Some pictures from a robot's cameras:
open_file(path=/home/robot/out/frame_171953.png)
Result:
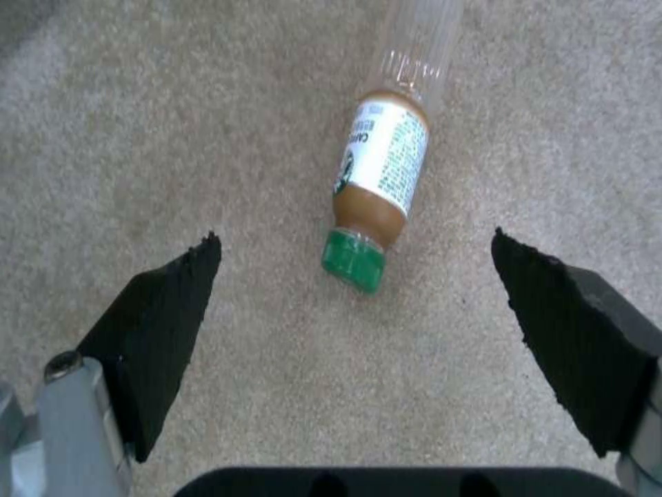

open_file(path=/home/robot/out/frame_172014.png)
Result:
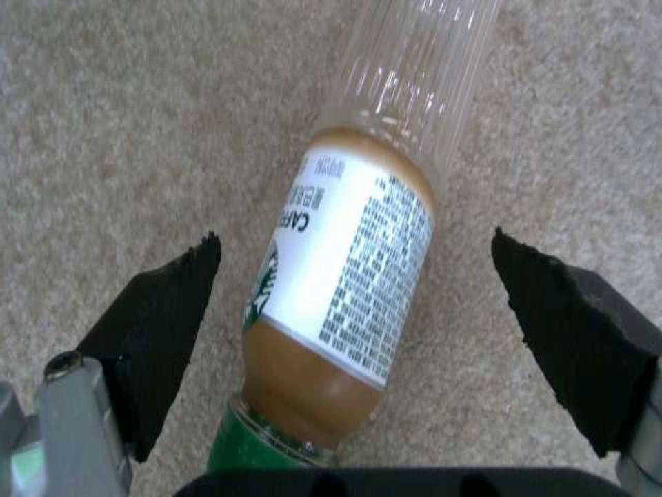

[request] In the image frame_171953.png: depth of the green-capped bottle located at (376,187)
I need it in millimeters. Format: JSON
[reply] {"answer_mm": 207}
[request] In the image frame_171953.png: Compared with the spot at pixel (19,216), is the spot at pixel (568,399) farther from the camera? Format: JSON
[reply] {"answer": false}
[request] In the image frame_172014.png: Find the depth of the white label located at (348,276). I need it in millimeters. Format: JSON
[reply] {"answer_mm": 98}
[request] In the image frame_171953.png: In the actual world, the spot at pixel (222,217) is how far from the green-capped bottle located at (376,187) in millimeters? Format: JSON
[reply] {"answer_mm": 127}
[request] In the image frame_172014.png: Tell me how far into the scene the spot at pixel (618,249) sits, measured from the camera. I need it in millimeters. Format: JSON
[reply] {"answer_mm": 141}
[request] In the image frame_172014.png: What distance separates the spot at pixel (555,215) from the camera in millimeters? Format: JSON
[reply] {"answer_mm": 146}
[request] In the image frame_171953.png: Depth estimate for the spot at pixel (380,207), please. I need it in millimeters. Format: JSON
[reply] {"answer_mm": 208}
